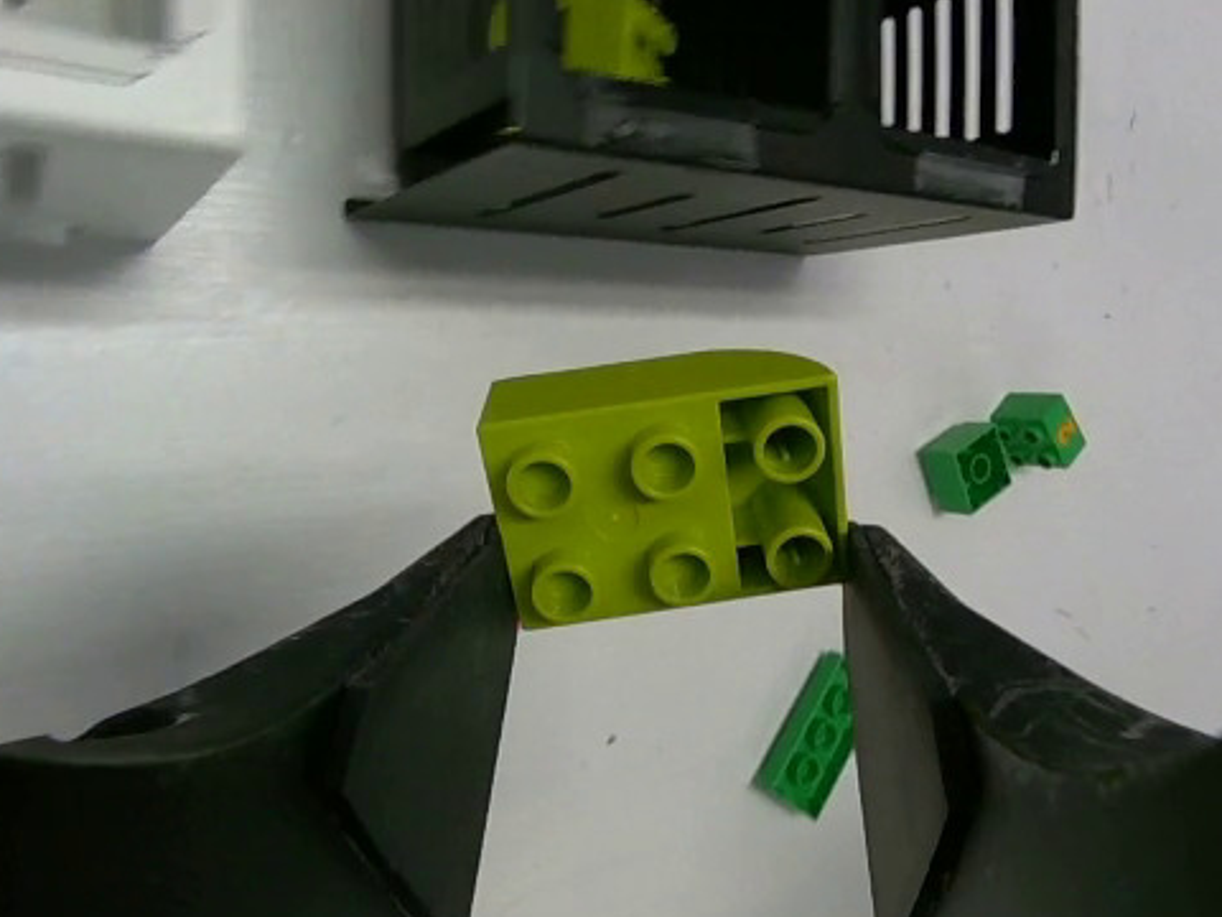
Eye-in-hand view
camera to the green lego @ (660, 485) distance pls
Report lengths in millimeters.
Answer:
Roughly 133 mm.
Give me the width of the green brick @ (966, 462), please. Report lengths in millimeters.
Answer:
Roughly 41 mm.
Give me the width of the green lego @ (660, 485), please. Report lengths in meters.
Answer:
Roughly 0.05 m.
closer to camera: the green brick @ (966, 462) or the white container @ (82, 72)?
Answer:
The white container.
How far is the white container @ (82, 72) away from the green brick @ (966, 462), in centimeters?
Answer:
Roughly 37 cm.
